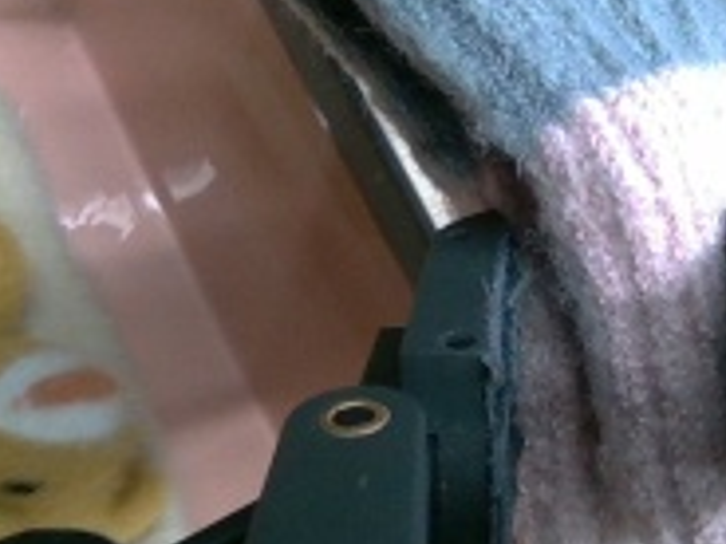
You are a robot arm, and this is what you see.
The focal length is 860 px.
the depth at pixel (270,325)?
23.2 cm
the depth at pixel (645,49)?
9.3 cm
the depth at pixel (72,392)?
16.9 cm
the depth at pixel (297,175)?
20.4 cm
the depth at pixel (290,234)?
21.3 cm
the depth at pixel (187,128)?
23.7 cm
